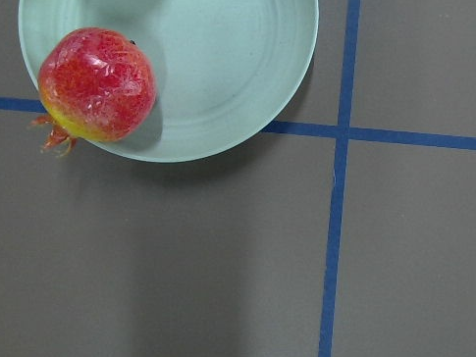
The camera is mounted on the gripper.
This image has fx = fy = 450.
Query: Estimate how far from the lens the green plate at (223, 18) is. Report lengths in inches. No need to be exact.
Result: Approx. 15 inches.
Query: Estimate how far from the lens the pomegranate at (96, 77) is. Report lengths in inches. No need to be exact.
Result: Approx. 12 inches.
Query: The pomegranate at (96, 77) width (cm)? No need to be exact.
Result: Approx. 8 centimeters.
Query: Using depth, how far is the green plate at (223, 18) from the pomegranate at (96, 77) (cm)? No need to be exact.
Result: Approx. 12 centimeters.
